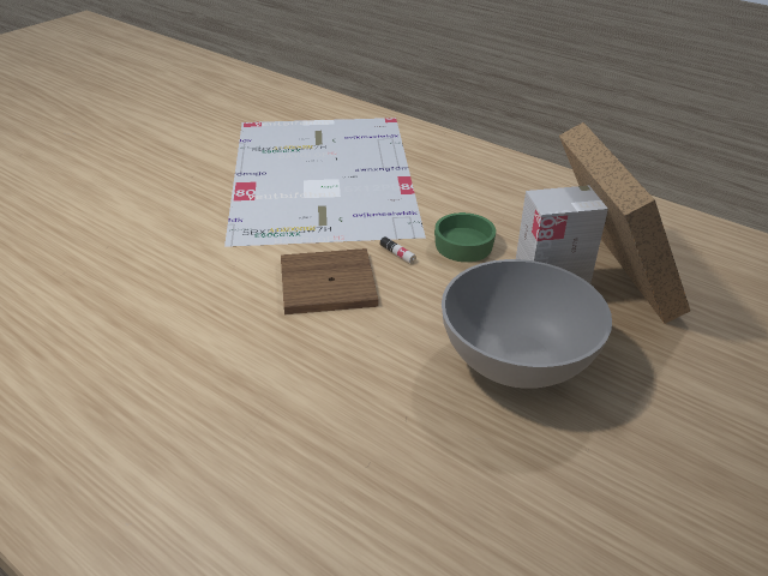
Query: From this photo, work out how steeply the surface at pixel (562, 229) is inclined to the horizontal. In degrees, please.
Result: 90 deg
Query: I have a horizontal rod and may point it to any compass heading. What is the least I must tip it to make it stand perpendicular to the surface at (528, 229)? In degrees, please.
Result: 0 deg
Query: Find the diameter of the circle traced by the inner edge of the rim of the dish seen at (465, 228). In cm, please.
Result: 5.5cm
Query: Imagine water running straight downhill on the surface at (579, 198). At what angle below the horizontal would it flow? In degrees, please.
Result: 0 deg
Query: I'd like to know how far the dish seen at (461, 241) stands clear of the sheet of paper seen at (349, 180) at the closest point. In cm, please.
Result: 1.2cm
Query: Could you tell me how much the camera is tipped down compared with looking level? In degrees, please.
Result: 38 deg
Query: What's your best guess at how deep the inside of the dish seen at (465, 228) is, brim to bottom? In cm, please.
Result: 1.6cm
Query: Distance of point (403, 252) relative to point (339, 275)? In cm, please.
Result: 7.4cm
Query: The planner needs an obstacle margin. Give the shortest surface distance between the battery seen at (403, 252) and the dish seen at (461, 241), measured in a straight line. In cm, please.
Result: 2.8cm
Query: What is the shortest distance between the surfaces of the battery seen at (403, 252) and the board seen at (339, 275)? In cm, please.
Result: 2.0cm
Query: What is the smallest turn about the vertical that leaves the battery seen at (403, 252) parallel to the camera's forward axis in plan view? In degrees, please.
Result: 43 deg
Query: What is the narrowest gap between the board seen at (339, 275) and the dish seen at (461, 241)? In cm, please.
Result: 7.2cm
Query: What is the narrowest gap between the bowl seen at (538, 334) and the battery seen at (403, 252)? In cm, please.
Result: 10.0cm
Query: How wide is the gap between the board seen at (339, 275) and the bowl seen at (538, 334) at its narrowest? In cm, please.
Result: 7.9cm
